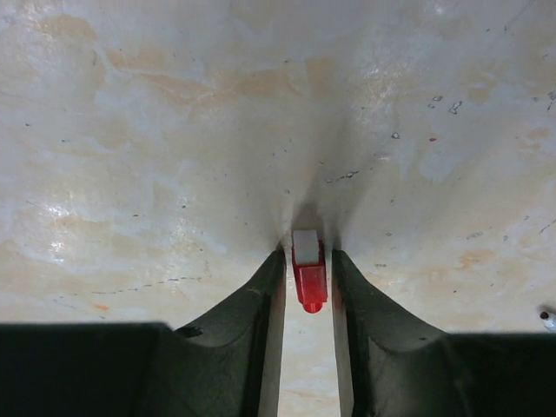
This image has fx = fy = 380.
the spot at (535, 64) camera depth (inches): 3.8
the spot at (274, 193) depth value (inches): 5.1
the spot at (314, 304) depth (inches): 5.8
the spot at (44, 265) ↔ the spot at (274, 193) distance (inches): 3.9
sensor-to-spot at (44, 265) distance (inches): 6.1
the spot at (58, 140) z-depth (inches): 4.6
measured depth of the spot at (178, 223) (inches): 5.5
